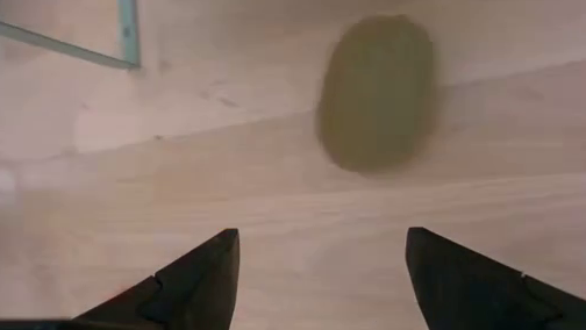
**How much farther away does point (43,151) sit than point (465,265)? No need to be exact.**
10 inches

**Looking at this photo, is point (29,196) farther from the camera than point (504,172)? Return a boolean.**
True

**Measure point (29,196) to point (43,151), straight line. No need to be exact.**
2 inches

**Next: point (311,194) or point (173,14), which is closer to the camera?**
Point (311,194)

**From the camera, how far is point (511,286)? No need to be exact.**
3 inches

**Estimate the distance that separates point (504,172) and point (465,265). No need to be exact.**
5 inches

